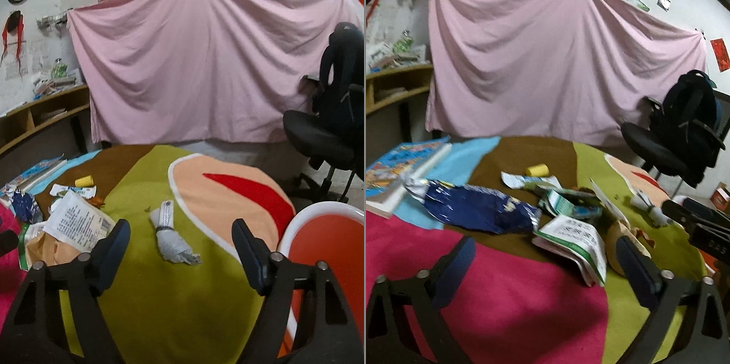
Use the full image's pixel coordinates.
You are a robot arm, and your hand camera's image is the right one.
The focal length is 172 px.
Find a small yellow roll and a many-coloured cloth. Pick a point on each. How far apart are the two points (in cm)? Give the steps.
Small yellow roll: pixel (537, 169), depth: about 23.3 cm
Many-coloured cloth: pixel (515, 302), depth: about 10.0 cm
Gap across the image: about 10.7 cm
Depth gap = 23.3 - 10.0 = 13.3 cm
Distance = sqrt(gap across the image^2 + depth gap^2) = sqrt(10.7^2 + 13.3^2) = 17.1 cm
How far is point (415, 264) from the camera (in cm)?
10.3
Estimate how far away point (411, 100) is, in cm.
80.0
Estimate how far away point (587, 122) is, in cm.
97.7
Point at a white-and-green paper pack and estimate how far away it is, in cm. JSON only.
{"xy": [576, 246], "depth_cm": 12.0}
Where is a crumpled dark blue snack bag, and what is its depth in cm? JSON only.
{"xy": [481, 210], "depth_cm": 15.1}
